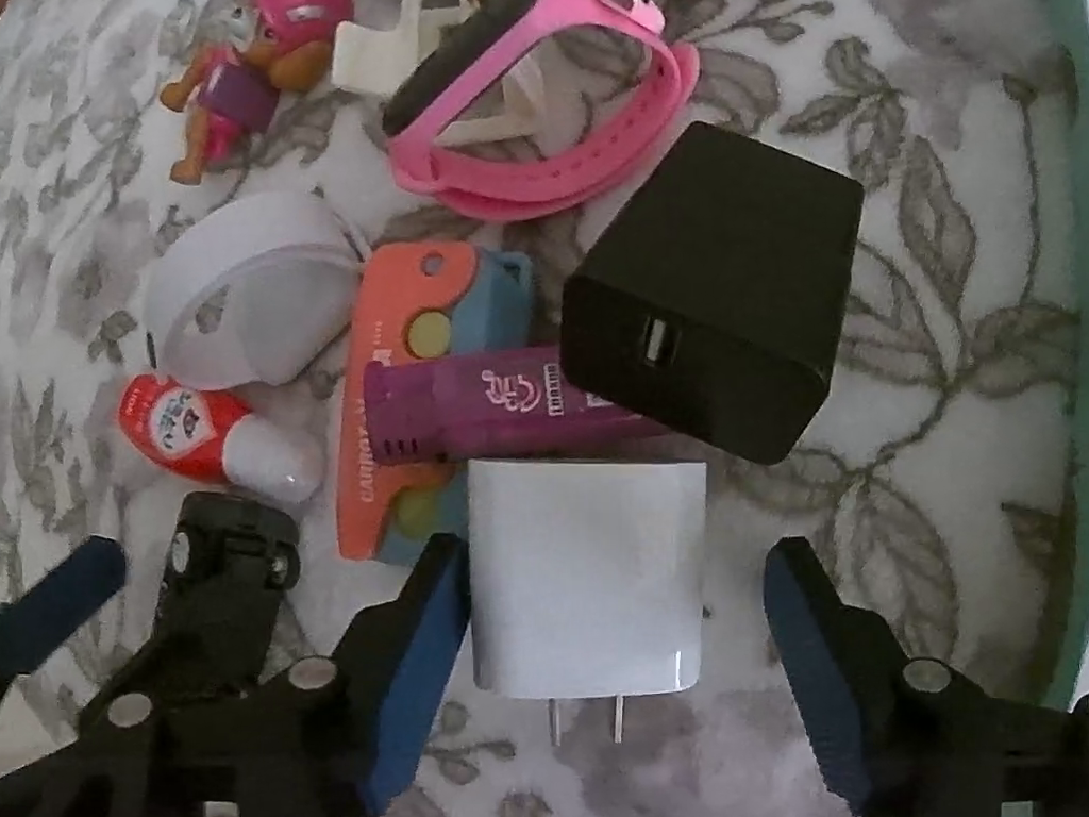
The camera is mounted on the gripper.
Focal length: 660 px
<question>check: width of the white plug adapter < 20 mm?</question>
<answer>No.</answer>
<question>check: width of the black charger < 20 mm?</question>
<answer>No.</answer>
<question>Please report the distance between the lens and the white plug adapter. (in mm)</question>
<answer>I'd say 104 mm.</answer>
